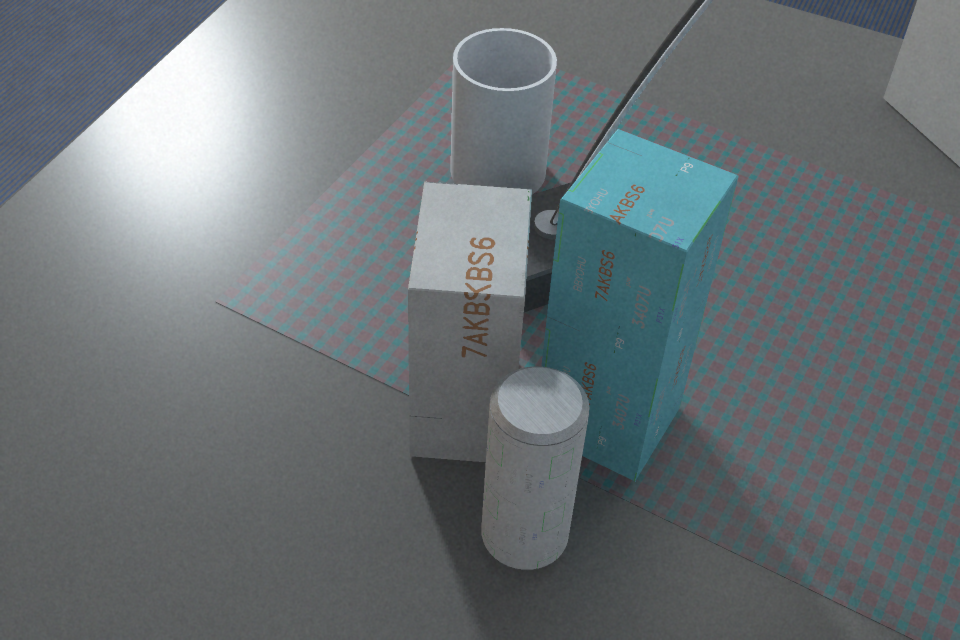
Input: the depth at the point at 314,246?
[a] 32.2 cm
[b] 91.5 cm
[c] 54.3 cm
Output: b
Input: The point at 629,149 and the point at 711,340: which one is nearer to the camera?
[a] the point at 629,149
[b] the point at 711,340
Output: a
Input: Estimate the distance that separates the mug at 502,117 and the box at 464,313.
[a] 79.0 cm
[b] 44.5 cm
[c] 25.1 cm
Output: c
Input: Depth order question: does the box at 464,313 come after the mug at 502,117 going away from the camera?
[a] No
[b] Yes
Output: a
